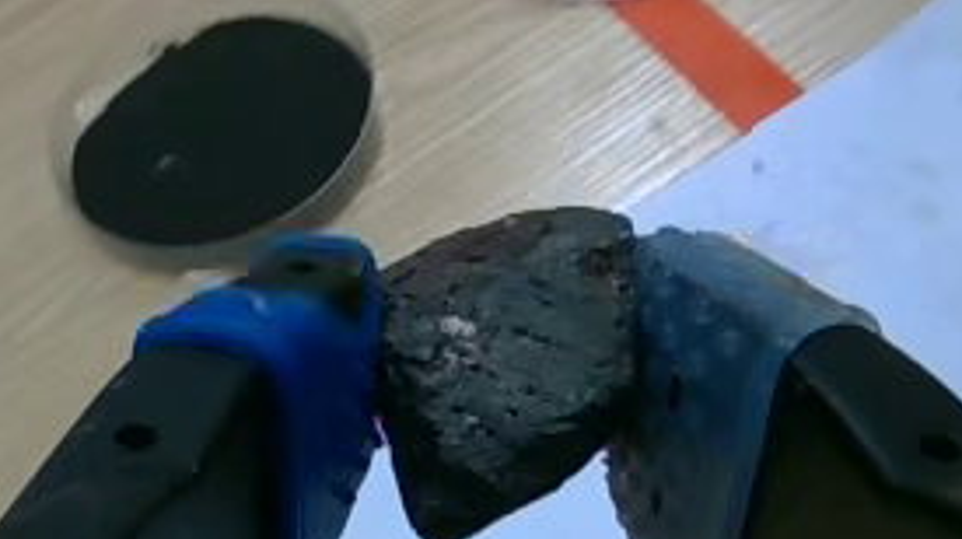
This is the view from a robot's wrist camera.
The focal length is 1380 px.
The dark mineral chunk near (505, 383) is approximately 2 centimetres in width.
